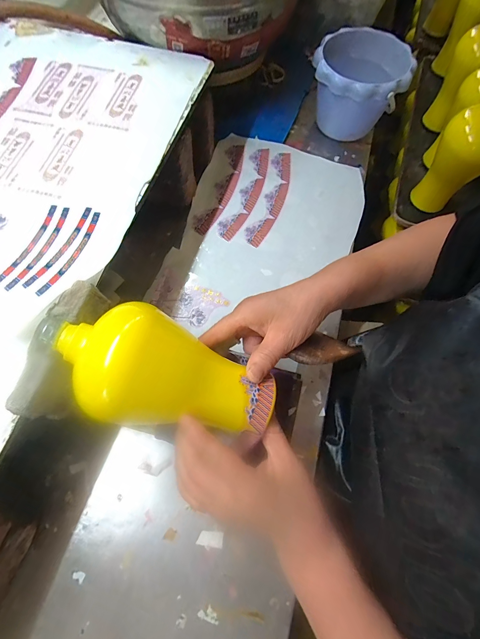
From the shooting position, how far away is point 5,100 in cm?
40.0

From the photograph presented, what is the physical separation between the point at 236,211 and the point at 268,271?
0.126 meters

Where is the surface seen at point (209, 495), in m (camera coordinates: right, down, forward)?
(-0.027, 0.152, 0.260)

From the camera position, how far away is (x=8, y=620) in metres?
0.306

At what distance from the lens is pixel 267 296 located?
296 millimetres

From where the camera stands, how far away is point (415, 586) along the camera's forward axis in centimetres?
22.6

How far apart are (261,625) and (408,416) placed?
0.268m

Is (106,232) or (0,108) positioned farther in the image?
(0,108)

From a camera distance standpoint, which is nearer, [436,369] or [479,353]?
[479,353]

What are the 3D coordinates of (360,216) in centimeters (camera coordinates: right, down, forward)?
(20.3, -17.4, 50.6)

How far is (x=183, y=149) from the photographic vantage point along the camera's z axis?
408 millimetres

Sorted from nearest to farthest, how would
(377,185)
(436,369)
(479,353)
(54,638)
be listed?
(479,353)
(436,369)
(54,638)
(377,185)

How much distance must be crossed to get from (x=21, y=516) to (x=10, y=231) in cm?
31.2

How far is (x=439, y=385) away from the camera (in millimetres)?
236

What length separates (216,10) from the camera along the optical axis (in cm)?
39.1

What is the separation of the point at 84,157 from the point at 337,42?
0.510 meters

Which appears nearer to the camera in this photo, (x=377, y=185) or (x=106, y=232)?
(x=106, y=232)

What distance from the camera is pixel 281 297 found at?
11.48 inches

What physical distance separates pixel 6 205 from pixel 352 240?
0.470m

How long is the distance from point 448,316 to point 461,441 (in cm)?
9.3

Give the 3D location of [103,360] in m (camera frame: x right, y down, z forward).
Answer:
(-0.109, 0.033, 0.241)

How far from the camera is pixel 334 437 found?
383mm

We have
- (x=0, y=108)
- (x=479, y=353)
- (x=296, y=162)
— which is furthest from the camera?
(x=296, y=162)
